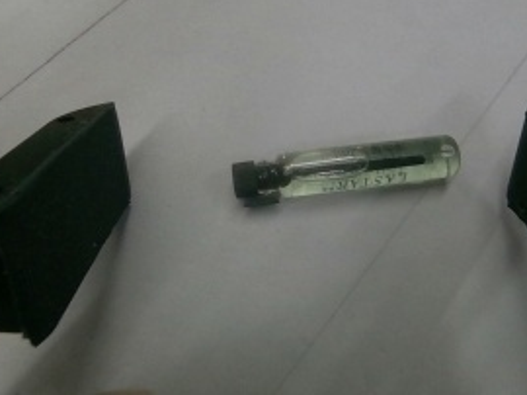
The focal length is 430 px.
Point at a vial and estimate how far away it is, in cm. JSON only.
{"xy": [326, 171], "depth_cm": 9.6}
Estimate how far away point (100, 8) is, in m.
0.112
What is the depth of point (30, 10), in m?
0.110
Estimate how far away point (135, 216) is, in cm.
9.7
